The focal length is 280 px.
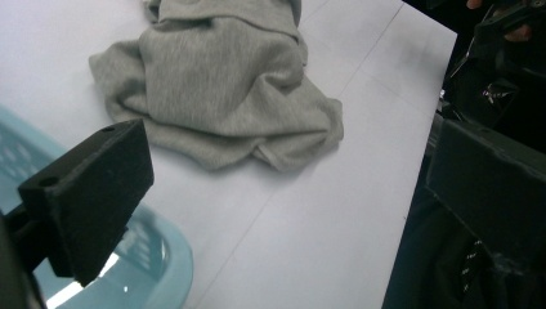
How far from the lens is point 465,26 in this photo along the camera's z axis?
86.1cm

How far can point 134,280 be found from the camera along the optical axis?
15.5 centimetres

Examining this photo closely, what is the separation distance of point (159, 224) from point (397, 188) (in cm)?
22.2

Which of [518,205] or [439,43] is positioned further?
[439,43]

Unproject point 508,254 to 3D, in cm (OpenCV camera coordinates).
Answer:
(5.6, 2.4, 6.6)

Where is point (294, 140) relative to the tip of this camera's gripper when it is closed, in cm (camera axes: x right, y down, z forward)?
(1.1, -0.6, 10.6)

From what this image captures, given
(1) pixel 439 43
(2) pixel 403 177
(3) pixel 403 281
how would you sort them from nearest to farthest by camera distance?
(3) pixel 403 281
(2) pixel 403 177
(1) pixel 439 43

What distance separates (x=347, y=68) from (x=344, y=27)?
88mm

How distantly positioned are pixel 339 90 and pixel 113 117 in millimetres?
220

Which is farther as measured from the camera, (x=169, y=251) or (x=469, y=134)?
(x=169, y=251)

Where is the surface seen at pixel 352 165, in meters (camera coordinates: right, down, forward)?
(0.072, 0.010, 0.256)

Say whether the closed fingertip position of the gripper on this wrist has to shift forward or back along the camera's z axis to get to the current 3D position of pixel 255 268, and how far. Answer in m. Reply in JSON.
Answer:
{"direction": "forward", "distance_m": 0.076}

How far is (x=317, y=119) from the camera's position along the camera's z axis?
0.792 feet

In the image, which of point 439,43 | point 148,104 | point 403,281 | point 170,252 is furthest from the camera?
point 439,43

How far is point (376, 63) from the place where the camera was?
14.15 inches

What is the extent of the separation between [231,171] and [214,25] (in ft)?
0.350

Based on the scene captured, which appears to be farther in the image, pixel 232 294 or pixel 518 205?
pixel 232 294

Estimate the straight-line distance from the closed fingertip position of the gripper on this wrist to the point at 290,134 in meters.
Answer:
0.109

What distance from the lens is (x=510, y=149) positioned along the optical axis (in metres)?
0.070

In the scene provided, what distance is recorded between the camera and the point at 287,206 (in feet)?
0.704

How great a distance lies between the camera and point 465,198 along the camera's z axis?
7.7 cm

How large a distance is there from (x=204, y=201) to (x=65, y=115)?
118 millimetres

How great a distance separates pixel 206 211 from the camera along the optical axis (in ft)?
0.634

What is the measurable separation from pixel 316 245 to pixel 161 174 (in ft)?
0.402

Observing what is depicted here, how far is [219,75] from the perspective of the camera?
0.196 metres

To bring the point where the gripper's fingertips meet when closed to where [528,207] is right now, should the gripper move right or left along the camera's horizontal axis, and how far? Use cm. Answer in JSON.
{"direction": "right", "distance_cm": 5.2}

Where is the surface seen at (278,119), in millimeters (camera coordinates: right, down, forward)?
(4, -27, 209)
